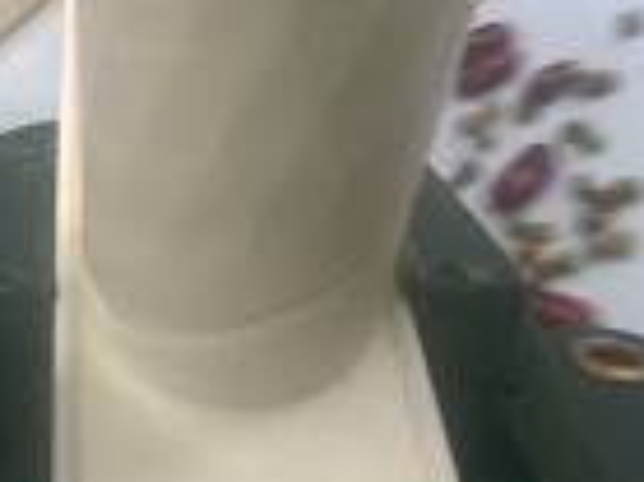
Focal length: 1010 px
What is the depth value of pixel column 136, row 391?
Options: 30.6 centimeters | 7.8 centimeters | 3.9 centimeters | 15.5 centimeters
7.8 centimeters
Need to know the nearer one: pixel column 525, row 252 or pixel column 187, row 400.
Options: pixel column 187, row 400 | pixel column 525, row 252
pixel column 187, row 400
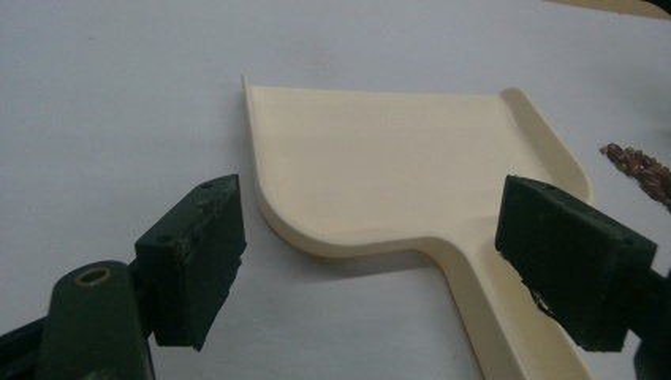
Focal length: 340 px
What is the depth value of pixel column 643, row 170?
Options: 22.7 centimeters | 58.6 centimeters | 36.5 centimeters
22.7 centimeters
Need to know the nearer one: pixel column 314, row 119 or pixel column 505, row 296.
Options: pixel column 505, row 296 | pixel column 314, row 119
pixel column 505, row 296
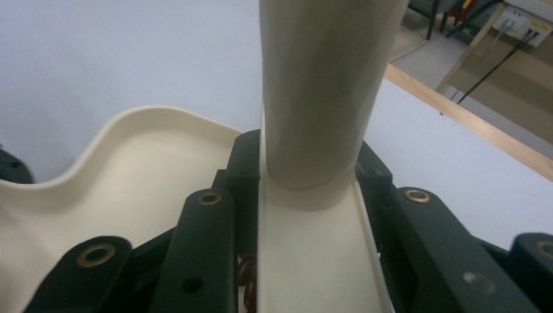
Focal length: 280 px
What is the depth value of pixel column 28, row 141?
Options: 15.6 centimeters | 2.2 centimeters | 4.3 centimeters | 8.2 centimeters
15.6 centimeters
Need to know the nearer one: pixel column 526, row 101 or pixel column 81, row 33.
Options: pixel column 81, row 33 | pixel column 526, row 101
pixel column 81, row 33
